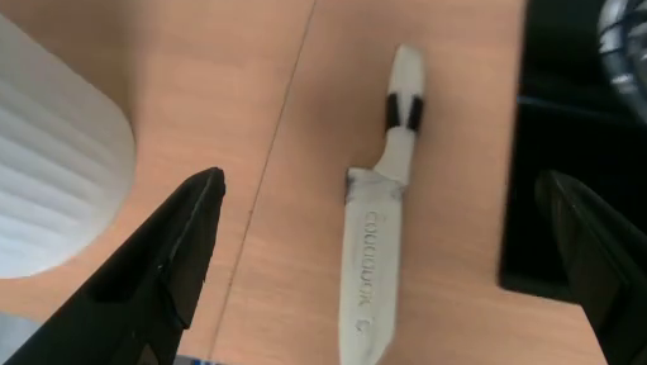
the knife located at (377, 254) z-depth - 30.7 cm
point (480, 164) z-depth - 34.0 cm
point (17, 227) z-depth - 26.8 cm
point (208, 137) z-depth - 36.0 cm
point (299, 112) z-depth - 36.3 cm
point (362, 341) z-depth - 29.1 cm
